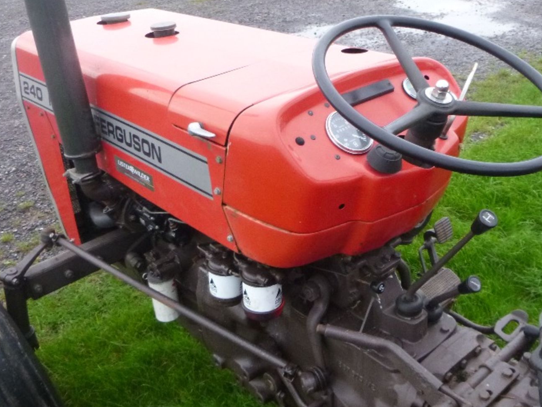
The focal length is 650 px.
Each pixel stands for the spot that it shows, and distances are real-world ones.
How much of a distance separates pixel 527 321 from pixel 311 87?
3.55 ft

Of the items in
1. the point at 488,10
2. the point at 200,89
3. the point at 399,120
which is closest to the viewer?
the point at 399,120

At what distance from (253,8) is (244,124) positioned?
6500 millimetres

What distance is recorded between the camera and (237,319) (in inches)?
80.9

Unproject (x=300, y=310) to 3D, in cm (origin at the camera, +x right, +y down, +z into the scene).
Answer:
(9, 31, 188)

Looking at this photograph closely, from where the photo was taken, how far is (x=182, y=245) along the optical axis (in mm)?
2154

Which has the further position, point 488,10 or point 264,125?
point 488,10

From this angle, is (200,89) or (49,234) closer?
(200,89)

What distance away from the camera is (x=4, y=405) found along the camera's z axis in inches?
76.9

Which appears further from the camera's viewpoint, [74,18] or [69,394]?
[74,18]

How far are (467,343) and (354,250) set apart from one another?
1.51ft

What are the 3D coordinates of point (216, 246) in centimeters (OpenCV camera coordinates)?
(-16, 12, 190)

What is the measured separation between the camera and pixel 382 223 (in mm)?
1535

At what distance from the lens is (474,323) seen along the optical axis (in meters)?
1.99

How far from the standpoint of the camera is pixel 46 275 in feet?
7.33

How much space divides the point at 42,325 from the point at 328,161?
1872 mm

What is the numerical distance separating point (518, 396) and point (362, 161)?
66cm

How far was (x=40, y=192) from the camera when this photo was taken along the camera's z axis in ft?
12.5

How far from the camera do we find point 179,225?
6.77 ft

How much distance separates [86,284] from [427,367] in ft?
6.14

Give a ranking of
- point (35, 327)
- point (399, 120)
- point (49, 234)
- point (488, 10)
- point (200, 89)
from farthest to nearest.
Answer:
point (488, 10) → point (35, 327) → point (49, 234) → point (200, 89) → point (399, 120)

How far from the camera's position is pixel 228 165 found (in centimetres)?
153

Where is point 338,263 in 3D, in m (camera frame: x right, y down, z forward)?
(0.18, 0.16, 1.72)
